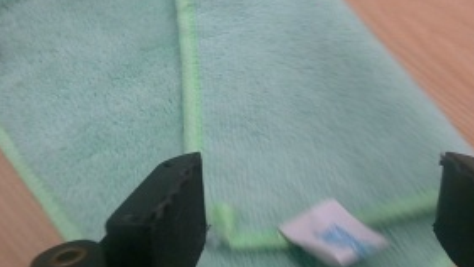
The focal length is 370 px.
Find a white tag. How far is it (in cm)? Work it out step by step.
Position in the image: (326, 230)
Edge pixels: (317, 257), (350, 214)
Span in the image = √((350 − 317)² + (257 − 214)²) = 54 px
Actual span ≈ 2.1 cm
Depth = focal length × actual span / span in the image = 370 × 2.1 / 54 = 14.4 cm
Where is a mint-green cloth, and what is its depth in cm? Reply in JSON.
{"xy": [167, 56], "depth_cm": 17.5}
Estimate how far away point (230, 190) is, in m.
0.145
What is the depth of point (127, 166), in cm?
14.8
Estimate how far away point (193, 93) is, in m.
0.166
